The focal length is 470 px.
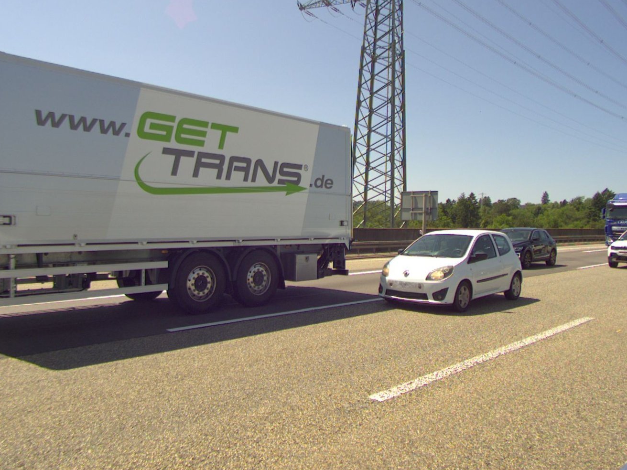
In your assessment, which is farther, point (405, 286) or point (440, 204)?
point (440, 204)

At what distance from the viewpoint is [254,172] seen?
8726 millimetres

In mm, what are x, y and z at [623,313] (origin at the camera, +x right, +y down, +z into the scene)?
(5394, 1321, 8987)

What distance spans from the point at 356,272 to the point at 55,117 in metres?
11.7

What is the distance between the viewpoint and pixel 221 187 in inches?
321

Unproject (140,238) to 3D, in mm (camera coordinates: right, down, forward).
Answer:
(-2660, 46, 7069)

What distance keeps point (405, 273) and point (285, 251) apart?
8.17ft

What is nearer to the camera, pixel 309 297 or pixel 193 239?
pixel 193 239

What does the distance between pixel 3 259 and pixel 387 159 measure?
198 feet

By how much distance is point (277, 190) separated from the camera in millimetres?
9256

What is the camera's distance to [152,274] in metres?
8.01

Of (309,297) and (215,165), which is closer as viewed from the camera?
(215,165)

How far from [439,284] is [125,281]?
596 cm

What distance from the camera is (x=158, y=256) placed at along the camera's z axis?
26.0ft

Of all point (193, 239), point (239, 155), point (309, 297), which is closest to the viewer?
point (193, 239)

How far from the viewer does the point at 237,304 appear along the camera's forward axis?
908cm

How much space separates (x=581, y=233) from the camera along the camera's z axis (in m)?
50.6

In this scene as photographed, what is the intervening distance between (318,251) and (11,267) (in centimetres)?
633

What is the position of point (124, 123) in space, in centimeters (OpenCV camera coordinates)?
(-283, -160, 683)

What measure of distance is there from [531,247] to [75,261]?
16.8 m

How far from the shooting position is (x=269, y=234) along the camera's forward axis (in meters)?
9.02

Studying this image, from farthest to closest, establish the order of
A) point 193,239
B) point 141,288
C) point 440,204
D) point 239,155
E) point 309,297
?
1. point 440,204
2. point 309,297
3. point 141,288
4. point 239,155
5. point 193,239

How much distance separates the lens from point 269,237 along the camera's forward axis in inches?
353
